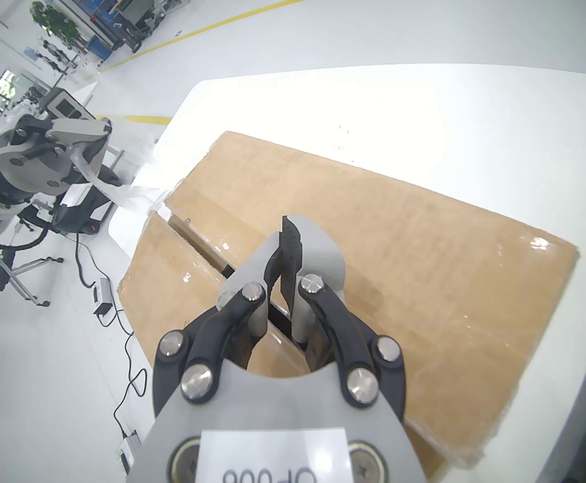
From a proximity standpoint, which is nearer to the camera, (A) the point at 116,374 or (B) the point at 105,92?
(A) the point at 116,374

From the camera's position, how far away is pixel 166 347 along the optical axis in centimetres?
6.6

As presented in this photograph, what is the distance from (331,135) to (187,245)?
326mm

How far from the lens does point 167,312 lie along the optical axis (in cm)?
19.7

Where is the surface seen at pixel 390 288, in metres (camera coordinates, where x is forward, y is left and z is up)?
(0.120, -0.058, -0.030)

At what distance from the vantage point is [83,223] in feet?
5.93

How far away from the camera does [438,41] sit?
1081 mm

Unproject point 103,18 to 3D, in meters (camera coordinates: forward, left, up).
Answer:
(3.617, 3.383, 4.027)

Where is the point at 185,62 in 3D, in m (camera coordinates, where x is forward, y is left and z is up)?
(2.432, 1.150, 1.977)

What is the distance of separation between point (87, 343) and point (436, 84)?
2.26m

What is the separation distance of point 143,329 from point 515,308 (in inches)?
11.04

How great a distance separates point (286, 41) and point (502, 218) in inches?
86.34

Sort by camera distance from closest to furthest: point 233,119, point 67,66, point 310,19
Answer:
point 233,119, point 310,19, point 67,66

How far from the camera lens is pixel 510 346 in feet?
0.29

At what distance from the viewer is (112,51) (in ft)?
14.25

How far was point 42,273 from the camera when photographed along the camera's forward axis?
220.5cm

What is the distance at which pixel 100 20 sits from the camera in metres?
3.67

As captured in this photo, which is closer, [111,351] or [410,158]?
[410,158]

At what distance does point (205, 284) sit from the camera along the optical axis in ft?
0.59

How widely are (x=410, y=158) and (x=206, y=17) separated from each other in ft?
12.54

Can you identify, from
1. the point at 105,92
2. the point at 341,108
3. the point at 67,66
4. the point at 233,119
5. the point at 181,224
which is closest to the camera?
the point at 181,224

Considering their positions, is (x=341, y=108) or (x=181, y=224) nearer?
(x=181, y=224)

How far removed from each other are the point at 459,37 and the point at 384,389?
171.1 centimetres
